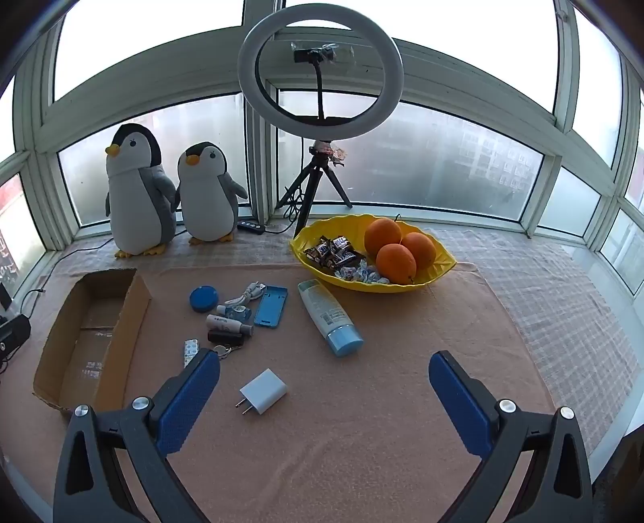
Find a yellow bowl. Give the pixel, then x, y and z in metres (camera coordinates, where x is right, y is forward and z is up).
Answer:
(403, 286), at (0.120, 0.362, -0.011)

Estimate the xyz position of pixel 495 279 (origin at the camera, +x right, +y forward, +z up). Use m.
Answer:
(0.394, 0.472, -0.002)

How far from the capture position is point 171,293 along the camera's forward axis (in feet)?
1.260

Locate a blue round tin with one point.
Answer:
[204, 299]

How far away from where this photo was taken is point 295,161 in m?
0.520

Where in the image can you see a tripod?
(320, 73)

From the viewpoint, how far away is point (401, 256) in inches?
15.55

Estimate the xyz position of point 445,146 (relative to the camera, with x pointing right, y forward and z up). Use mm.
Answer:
(316, 518, 343)

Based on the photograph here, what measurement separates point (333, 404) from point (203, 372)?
0.225 m

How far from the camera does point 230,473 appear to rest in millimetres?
196

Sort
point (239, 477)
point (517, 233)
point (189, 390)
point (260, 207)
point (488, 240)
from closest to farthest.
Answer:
point (189, 390) → point (239, 477) → point (260, 207) → point (488, 240) → point (517, 233)

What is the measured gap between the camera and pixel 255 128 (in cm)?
41.0

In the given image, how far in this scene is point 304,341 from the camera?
1.111 ft

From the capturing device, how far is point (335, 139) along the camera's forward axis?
0.379 meters

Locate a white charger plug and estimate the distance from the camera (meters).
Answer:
[264,391], 0.257 meters

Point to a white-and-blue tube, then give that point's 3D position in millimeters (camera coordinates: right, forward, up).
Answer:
[328, 316], at (7, 340, -51)

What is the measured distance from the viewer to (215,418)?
0.243 m

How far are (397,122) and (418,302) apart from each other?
0.410m

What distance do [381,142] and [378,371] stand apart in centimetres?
49.2

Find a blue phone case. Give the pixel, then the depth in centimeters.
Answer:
(271,306), 37.7 centimeters

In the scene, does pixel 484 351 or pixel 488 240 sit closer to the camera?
pixel 484 351

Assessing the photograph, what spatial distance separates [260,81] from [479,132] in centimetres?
56.1

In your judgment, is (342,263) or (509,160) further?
(509,160)
